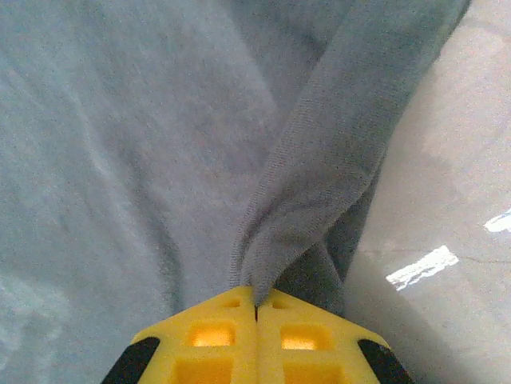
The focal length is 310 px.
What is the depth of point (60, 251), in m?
0.187
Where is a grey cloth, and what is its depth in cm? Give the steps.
Location: (323, 163)
Edge pixels: (288, 122), (381, 160)
Size in the image = sqrt((381 - 288)**2 + (160 - 122)**2) = 100 px
Physical size ~ 3.4 cm
Distance from the camera = focal length * physical size / size in the image = 310 * 3.4 / 100 = 10.5 cm
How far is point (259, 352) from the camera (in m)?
0.061
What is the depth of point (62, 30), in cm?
14.6
